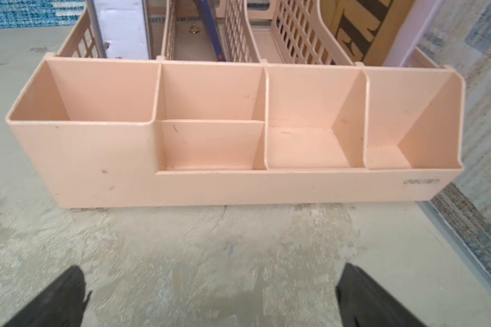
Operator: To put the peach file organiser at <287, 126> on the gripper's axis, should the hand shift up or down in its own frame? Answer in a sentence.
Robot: For pointing at the peach file organiser at <287, 126>, the required vertical shift in the gripper's frame is down.
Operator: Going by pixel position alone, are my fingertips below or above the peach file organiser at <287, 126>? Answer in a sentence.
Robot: In the photo, the fingertips are below the peach file organiser at <287, 126>.
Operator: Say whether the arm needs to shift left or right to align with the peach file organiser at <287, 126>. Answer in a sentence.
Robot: To center on the peach file organiser at <287, 126>, the arm must translate right.
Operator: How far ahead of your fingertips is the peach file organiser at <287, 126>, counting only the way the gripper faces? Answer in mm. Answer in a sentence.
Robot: The axial distance from the jaws to the peach file organiser at <287, 126> is 173 mm.
